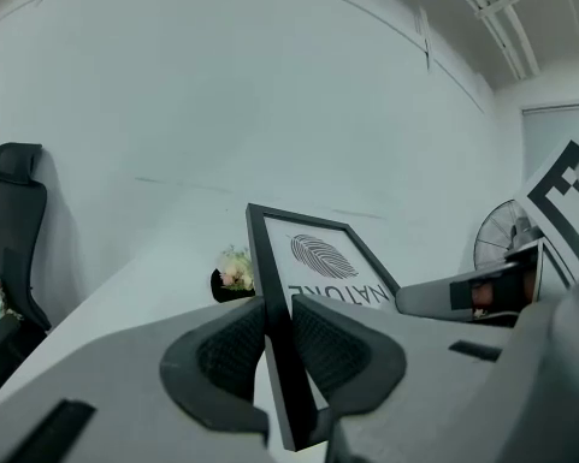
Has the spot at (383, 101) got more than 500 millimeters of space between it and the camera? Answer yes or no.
Yes.
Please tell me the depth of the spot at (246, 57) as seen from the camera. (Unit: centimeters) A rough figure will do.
48 centimeters.
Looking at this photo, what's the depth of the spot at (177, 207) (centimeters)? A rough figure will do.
55 centimeters.
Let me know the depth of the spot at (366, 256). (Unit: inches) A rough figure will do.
8 inches.
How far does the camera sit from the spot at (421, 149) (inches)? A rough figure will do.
32 inches.
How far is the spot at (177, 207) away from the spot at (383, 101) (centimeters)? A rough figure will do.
100 centimeters.
